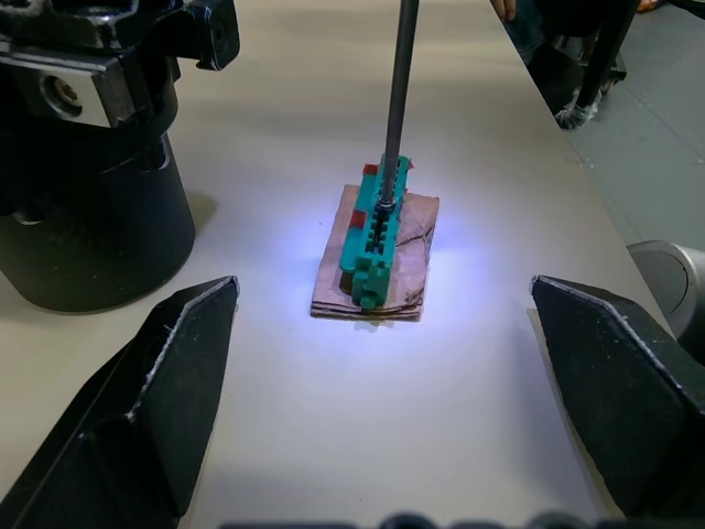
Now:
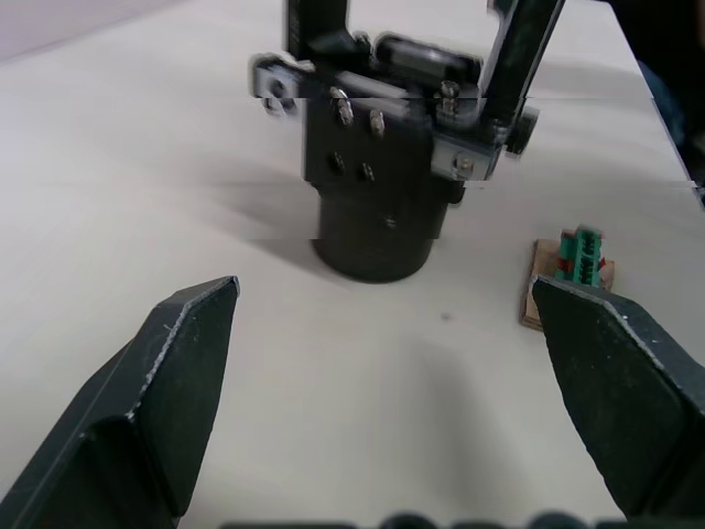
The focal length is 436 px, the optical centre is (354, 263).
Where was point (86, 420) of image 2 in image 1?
on the gripper
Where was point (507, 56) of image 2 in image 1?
out of view
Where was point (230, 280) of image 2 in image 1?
on the gripper
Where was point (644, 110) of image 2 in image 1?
[477, 18]
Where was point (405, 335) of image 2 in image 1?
hidden
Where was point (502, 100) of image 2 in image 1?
out of view
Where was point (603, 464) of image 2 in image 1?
on the gripper
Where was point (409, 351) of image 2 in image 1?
hidden
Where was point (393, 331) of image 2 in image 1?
hidden
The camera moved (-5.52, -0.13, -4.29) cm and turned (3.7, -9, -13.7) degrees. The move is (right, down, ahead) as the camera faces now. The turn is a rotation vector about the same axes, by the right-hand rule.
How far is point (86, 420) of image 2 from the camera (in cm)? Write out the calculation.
In image 1: it moves with the camera, so can't triangulate
Estimated depth ≈ 5.5 cm
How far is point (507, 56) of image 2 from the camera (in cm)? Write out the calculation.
In image 1: out of view, so can't triangulate
Estimated depth ≈ 9.7 cm
